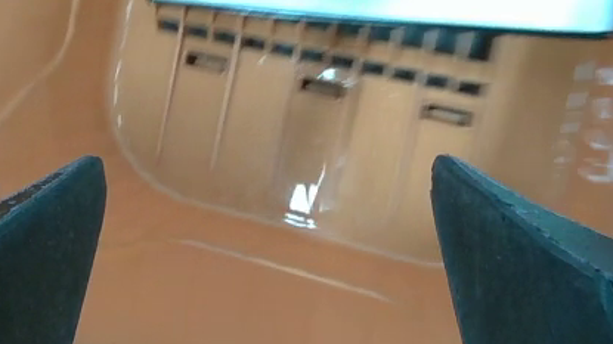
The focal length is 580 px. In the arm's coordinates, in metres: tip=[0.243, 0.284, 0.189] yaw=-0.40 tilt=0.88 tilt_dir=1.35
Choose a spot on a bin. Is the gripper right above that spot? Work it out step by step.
Bin: pixel (271, 296)
Going straight down, the gripper lands at: (336, 126)
Error right in the picture ≈ -0.019 m
Error up in the picture ≈ -0.067 m
Picture right, in the arm's axes = (cos(yaw), sin(yaw)) = (cos(-0.40), sin(-0.40)) = (0.921, -0.389)
Picture up, in the arm's axes = (-sin(yaw), cos(yaw)) = (0.389, 0.921)
Move = error right × picture right + error up × picture up = -0.019 × (0.921, -0.389) + (-0.067) × (0.389, 0.921) = (-0.044, -0.054) m
Target = tip + move = (0.243, 0.284) + (-0.044, -0.054) = (0.199, 0.230) m
Length of the move = √((-0.044)² + (-0.054)²) = 0.070 m
Lined up (within 0.02 m)? 0.070 ≥ 0.02, so no
